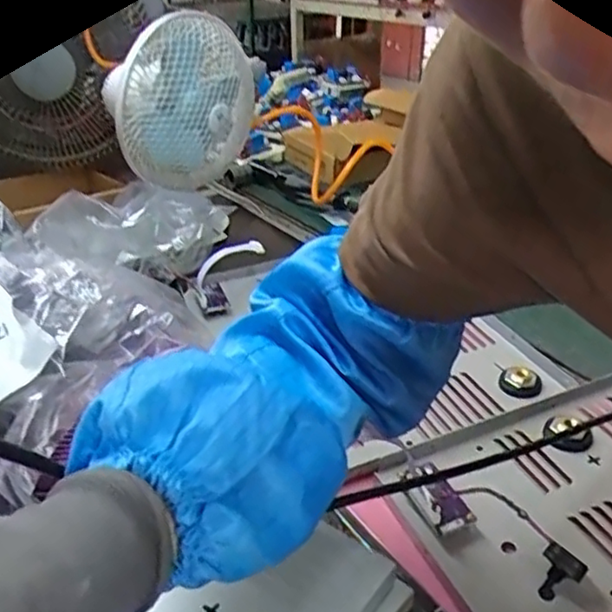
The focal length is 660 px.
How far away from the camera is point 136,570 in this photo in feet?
0.745

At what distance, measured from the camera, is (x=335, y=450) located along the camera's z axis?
1.099ft

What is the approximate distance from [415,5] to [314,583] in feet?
8.043

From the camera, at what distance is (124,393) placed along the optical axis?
0.901 ft

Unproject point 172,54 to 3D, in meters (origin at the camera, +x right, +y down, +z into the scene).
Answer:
(-0.159, -0.299, 0.784)

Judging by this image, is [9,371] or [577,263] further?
[9,371]

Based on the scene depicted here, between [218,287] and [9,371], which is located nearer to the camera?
[9,371]

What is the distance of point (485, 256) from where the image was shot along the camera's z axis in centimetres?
31.0

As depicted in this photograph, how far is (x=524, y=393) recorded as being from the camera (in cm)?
60.7

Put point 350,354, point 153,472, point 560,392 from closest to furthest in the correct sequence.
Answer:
point 153,472 < point 350,354 < point 560,392

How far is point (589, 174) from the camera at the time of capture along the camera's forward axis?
0.851 ft

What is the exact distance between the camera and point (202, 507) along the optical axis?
26.7cm

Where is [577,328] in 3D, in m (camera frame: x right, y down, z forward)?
(0.289, 0.025, 0.697)

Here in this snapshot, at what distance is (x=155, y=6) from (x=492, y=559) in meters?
0.983

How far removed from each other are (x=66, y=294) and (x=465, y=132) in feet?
1.199

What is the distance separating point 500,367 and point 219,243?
0.485 m

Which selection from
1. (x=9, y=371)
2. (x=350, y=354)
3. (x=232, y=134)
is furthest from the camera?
(x=232, y=134)

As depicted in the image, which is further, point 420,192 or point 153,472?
point 420,192

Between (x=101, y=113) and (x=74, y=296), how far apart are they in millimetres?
705

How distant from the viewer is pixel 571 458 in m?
0.536

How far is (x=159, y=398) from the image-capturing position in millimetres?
273

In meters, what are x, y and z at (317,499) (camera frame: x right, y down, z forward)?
(0.006, 0.098, 0.329)

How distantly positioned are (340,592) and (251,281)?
20.41 inches
